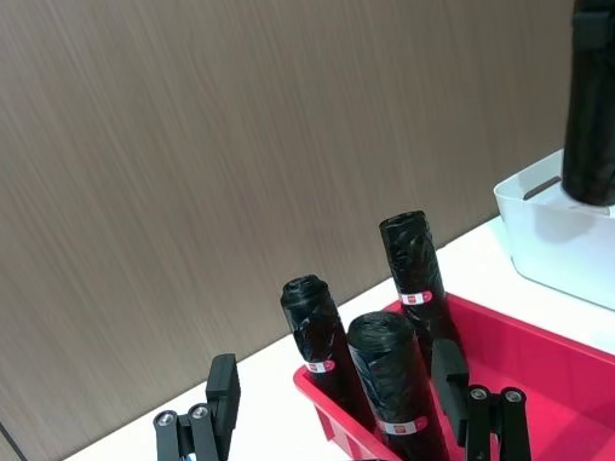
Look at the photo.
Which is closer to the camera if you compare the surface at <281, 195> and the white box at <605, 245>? white box at <605, 245>
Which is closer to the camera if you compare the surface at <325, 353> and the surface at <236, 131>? surface at <325, 353>
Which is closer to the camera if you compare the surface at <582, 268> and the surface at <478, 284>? surface at <582, 268>
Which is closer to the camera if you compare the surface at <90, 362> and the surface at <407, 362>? surface at <407, 362>
